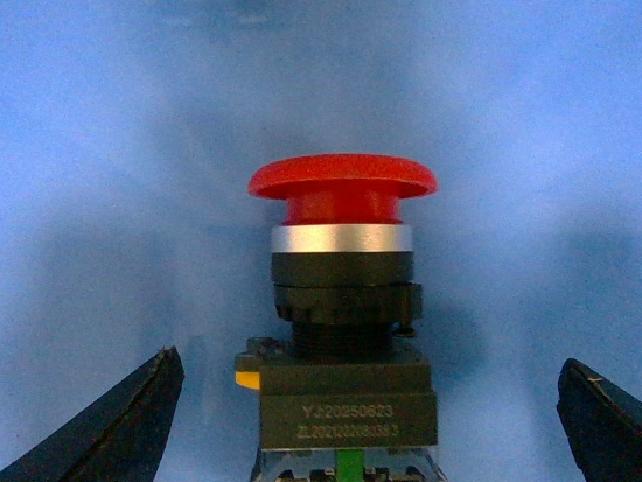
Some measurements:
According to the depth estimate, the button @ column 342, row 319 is 0.089 meters from the camera.
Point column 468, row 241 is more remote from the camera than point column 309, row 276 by 0.031 meters.
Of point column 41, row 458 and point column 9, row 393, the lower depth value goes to point column 41, row 458.
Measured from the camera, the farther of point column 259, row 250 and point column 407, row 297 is point column 259, row 250.
